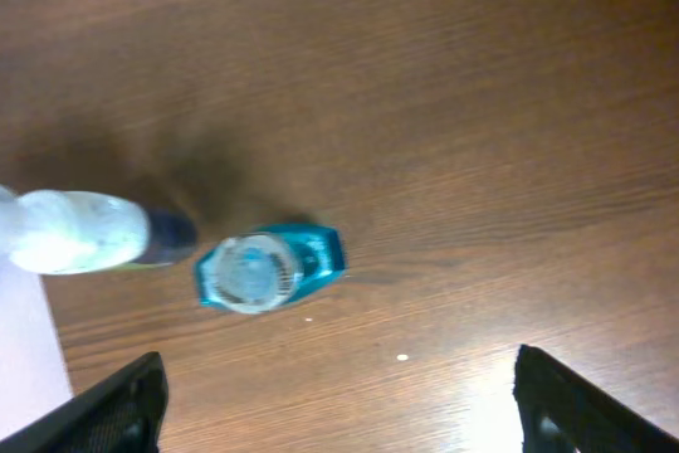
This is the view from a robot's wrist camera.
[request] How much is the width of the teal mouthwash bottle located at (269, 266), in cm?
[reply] Around 3.0 centimetres.
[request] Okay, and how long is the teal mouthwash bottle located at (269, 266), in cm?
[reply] Around 7.2 centimetres.
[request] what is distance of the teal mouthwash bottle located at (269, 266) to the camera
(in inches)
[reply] Around 6.0 inches.
